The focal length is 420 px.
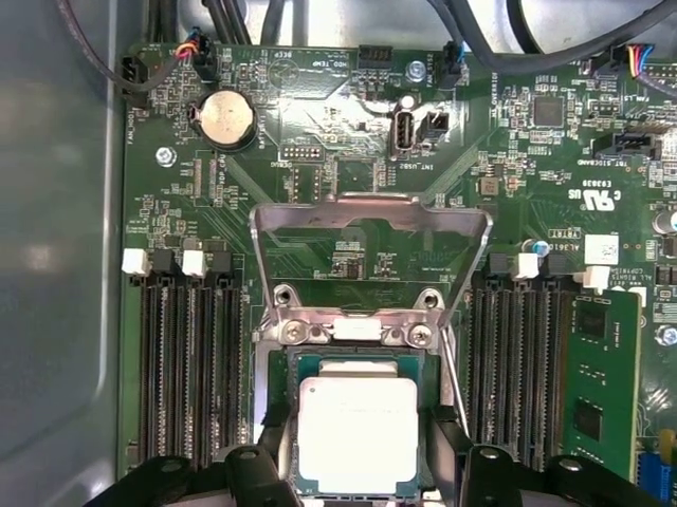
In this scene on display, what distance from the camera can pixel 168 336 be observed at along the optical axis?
0.519 ft

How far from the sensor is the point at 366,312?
159mm

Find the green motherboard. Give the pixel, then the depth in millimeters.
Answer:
[318,138], 160 millimeters

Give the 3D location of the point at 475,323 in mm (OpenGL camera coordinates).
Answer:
(53, -25, -158)

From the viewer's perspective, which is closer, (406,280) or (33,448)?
(33,448)

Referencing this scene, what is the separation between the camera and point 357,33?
0.174 metres

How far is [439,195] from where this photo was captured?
16.1 centimetres

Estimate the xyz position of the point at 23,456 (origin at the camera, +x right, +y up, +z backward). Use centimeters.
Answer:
(-8.6, -5.5, -11.5)

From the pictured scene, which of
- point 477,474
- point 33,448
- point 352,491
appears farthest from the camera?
point 352,491

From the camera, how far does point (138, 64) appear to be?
153 mm

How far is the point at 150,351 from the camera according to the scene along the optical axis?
15.8 cm

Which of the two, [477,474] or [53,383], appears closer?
[477,474]

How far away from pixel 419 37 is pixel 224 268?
4.87 inches

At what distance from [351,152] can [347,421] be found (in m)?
0.101

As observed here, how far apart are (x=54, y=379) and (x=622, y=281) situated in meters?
0.202

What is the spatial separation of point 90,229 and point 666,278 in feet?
0.701

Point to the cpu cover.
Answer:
(370, 214)

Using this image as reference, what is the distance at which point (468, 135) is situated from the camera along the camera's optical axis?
0.527ft

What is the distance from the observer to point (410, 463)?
0.154m
